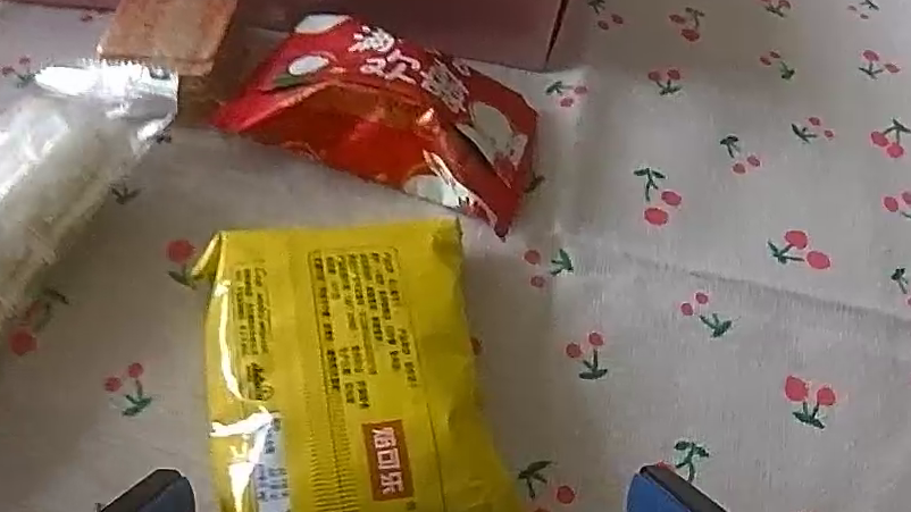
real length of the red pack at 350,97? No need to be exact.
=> 0.07 m
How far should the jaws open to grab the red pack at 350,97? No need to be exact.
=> 0.04 m
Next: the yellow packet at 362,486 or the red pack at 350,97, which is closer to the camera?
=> the yellow packet
